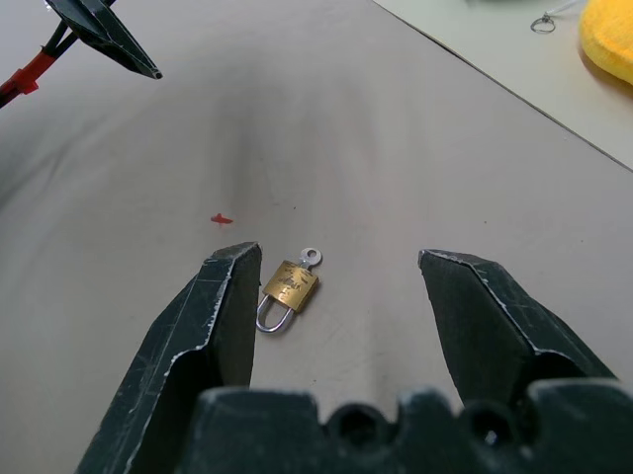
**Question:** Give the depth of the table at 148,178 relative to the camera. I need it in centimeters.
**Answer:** 28.0 cm

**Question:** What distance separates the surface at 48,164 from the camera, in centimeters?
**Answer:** 30.7 cm

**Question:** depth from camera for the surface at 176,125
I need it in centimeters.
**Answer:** 30.6 cm

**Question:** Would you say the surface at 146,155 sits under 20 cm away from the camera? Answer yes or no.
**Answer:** no

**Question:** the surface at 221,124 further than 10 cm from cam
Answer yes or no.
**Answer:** yes

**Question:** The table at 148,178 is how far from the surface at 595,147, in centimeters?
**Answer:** 28.7 cm

